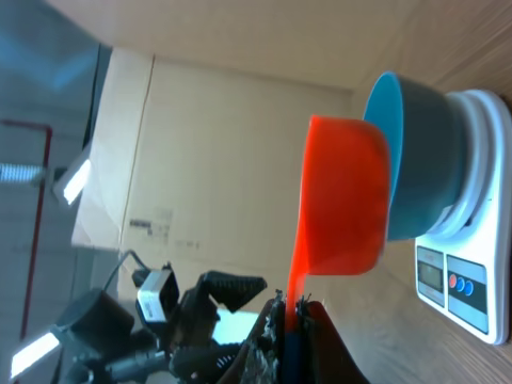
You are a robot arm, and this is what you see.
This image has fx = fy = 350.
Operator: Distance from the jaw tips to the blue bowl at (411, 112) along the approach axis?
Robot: 19.8 centimeters
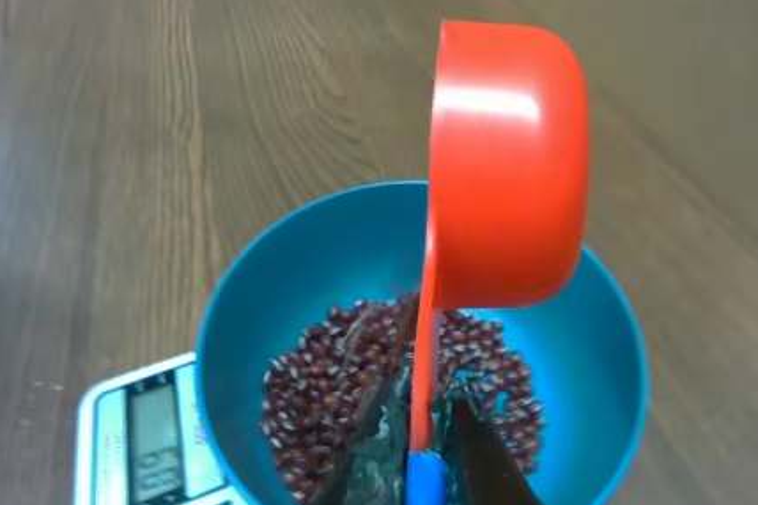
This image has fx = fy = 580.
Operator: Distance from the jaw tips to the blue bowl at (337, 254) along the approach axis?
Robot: 17.5 centimeters
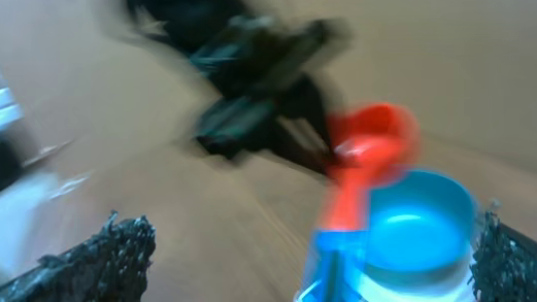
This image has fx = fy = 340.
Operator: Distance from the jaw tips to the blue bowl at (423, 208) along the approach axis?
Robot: 29.0 centimeters
